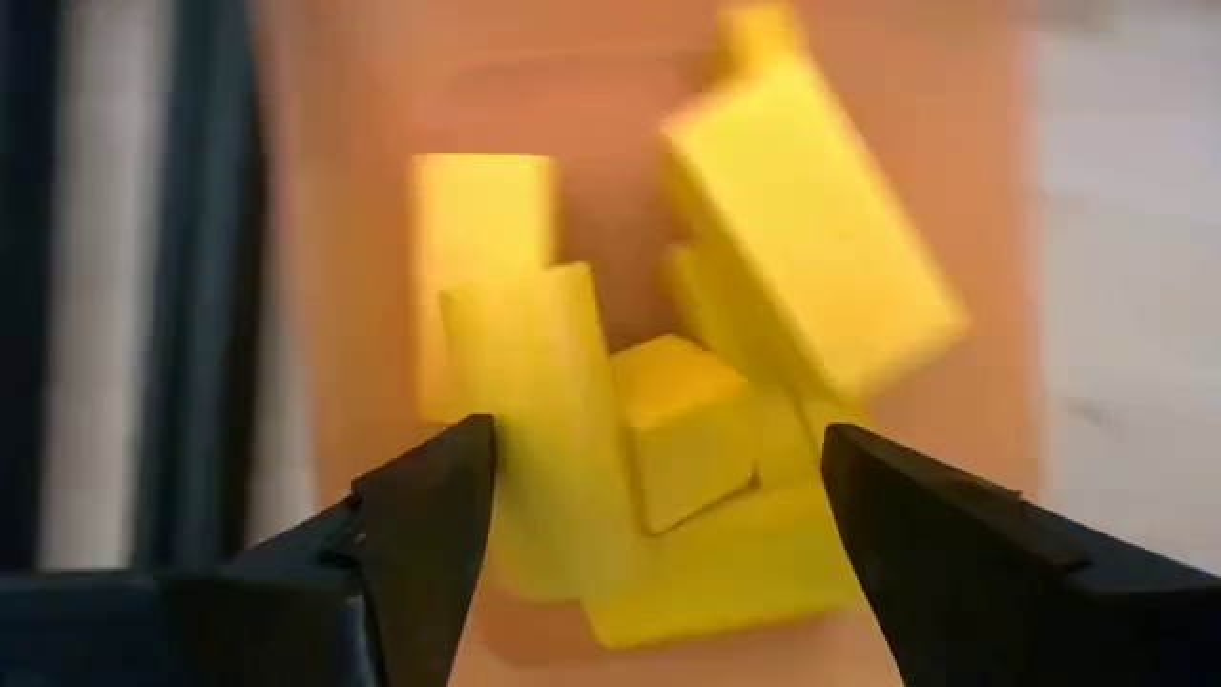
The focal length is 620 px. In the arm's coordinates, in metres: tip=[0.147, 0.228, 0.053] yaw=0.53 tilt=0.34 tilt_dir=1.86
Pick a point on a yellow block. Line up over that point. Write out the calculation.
Yellow block: pixel (527, 350)
Where the gripper would land: (662, 447)
Error right in the picture ≈ -0.025 m
Error up in the picture ≈ 0.018 m
Picture right, in the arm's axes = (cos(yaw), sin(yaw)) = (cos(0.53), sin(0.53)) = (0.863, 0.506)
Picture up, in the arm's axes = (-sin(yaw), cos(yaw)) = (-0.506, 0.863)
Move = error right × picture right + error up × picture up = -0.025 × (0.863, 0.506) + 0.018 × (-0.506, 0.863) = (-0.031, 0.003) m
Goal = tip + move = (0.147, 0.228) + (-0.031, 0.003) = (0.116, 0.231) m
Length of the move = √((-0.031)² + 0.003²) = 0.031 m
Lined up already (within 0.02 m)? 0.031 ≥ 0.02, so no
